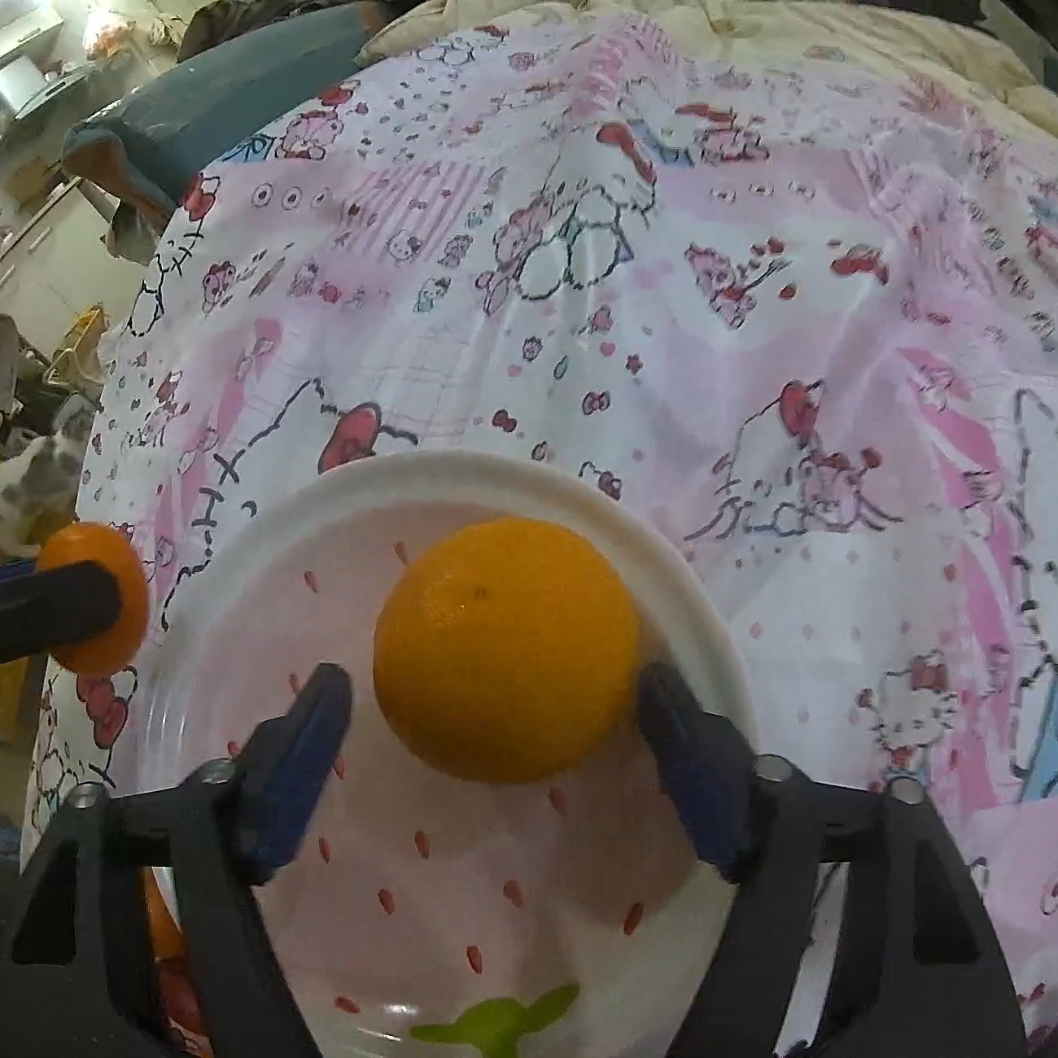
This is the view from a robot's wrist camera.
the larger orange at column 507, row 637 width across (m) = 0.058
